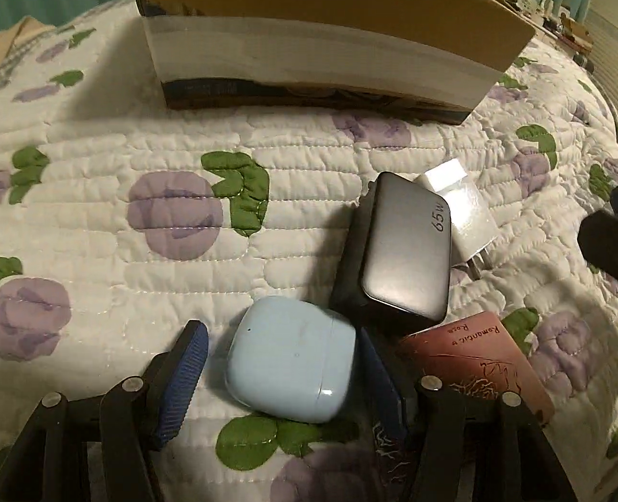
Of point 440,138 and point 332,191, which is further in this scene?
point 440,138

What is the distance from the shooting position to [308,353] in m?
0.099

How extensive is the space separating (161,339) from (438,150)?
0.185 meters

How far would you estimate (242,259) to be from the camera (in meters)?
0.129

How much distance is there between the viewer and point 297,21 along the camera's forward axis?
0.349 feet

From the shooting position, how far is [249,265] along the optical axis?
12.9 centimetres

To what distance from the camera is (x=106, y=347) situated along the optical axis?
0.301 feet

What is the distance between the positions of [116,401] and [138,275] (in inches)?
2.56

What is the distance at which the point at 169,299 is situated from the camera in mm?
113

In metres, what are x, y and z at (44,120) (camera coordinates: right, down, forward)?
(-0.168, -0.086, 0.118)

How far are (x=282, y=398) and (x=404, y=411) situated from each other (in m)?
0.041

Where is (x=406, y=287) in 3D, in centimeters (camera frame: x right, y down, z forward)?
(3.7, 1.4, 10.7)

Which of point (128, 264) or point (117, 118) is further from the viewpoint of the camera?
point (117, 118)

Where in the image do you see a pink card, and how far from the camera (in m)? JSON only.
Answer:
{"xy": [478, 362], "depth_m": 0.100}

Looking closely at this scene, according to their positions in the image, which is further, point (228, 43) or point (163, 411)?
point (228, 43)

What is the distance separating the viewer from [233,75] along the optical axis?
0.134 metres

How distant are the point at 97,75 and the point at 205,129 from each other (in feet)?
0.397

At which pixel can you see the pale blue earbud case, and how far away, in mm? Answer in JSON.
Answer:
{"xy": [292, 372], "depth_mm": 93}

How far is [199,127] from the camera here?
0.473 feet
